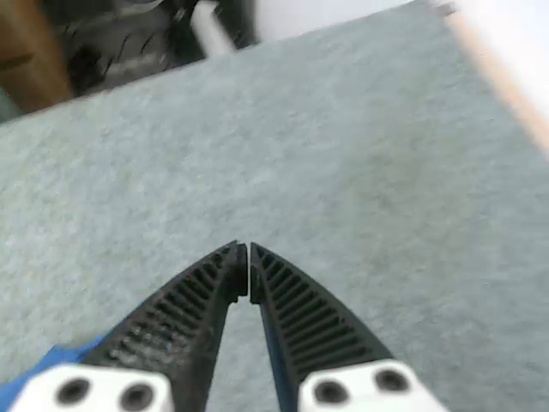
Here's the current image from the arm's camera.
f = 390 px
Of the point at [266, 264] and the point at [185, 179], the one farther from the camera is the point at [185, 179].
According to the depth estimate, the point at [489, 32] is 0.39 m from the camera.
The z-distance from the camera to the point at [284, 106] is 0.39 m.
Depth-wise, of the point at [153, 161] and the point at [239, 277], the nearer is the point at [239, 277].
